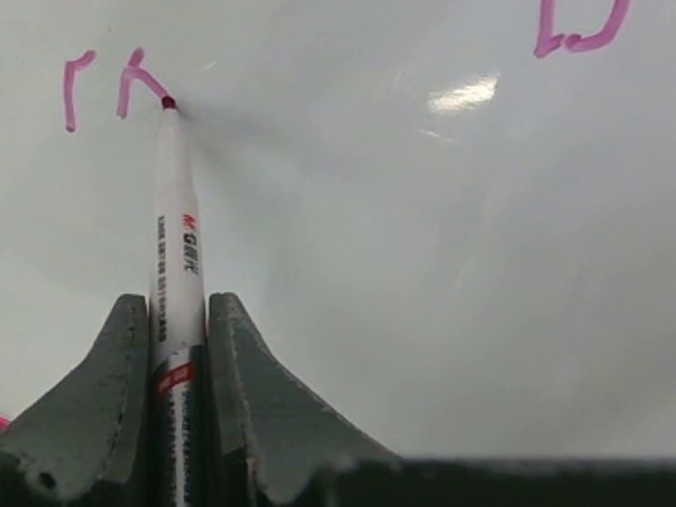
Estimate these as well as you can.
Depth check: is the surface at (33, 316) in front of the surface at (32, 92) from the camera's point of view? Answer yes or no. no
From the camera, how far is the surface at (107, 357) (m)? 0.107
What margin of depth does the surface at (48, 201) have over the white pen located at (175, 206) (m)? 0.057
For my depth test, please say which of the surface at (454, 302) and the surface at (474, 149) is the farther object. surface at (454, 302)
the depth at the surface at (313, 109) (m)? 0.180
Length of the straight line joining the white pen located at (175, 206) and the surface at (32, 92) (m)? 0.064
Estimate the true distance between the surface at (33, 316) and the surface at (474, 149). [m] 0.147
